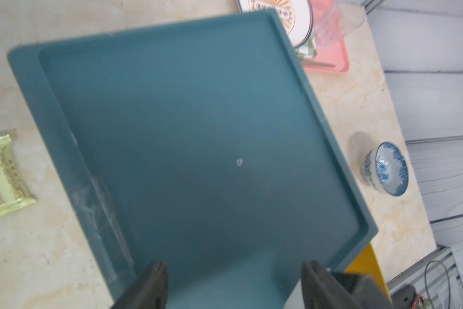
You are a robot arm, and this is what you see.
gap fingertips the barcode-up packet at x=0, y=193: 0.307 m
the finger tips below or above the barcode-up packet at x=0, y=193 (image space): below
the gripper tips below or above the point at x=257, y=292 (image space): above
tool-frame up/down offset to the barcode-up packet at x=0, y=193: 0.068 m down
